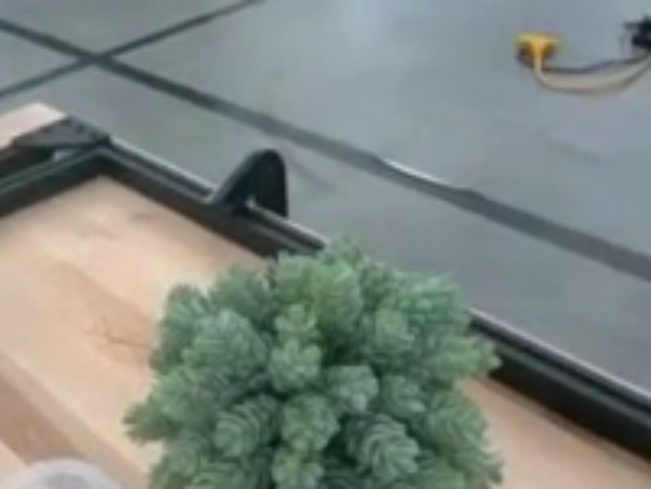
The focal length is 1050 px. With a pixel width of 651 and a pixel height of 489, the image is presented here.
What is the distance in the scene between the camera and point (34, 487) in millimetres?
453

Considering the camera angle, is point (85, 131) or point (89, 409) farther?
point (85, 131)

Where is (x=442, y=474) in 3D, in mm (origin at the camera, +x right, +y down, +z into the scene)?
(41, 85, 404)

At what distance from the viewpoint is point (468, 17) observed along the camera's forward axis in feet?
12.10

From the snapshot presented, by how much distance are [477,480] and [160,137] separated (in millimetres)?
2686

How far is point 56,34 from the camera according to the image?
3859 mm

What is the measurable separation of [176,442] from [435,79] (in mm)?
2960

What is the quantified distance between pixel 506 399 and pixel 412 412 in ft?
0.63

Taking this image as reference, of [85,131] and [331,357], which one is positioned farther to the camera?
[85,131]

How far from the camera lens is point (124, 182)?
82.3cm

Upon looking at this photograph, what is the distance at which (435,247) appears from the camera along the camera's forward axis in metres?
2.48

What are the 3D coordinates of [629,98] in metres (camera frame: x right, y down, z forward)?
(0.765, -0.371, 3.111)

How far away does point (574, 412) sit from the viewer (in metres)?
0.57

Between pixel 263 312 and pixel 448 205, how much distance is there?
223.3cm

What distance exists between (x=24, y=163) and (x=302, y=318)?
480 mm

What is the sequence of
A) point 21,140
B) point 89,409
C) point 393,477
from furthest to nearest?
point 21,140
point 89,409
point 393,477

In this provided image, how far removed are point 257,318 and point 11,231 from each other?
39.3 cm

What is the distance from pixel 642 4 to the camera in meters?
3.68

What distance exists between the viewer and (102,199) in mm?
798

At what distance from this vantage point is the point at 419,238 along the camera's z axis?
251.0 centimetres

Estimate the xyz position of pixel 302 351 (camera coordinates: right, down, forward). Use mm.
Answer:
(-9, 40, 400)

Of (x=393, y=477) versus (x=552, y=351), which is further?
(x=552, y=351)

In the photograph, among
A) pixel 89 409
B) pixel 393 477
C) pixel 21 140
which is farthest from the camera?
pixel 21 140
